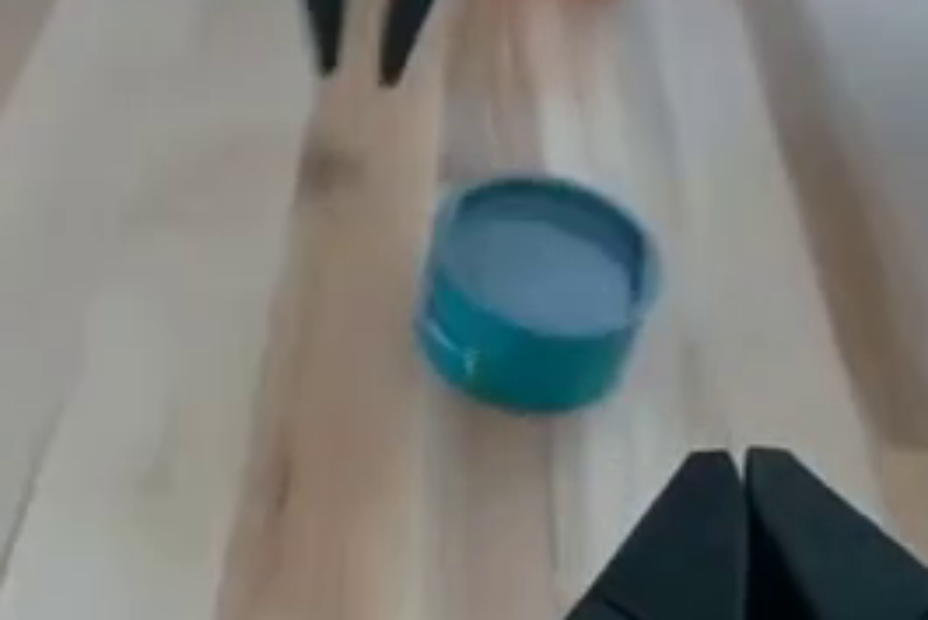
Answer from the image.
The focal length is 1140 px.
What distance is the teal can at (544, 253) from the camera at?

~32.6 centimeters

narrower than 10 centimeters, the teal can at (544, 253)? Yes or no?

yes

